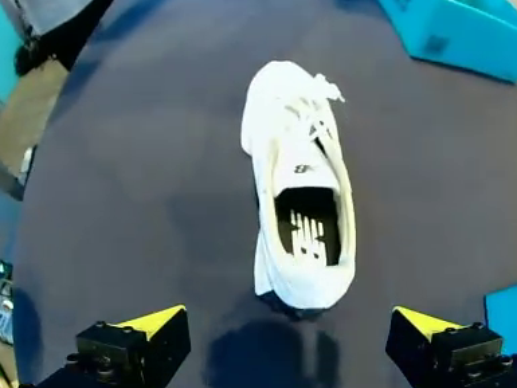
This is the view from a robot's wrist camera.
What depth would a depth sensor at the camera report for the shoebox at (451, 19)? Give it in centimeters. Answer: 32.6
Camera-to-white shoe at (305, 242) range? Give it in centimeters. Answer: 26.3
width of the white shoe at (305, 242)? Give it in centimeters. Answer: 7.5
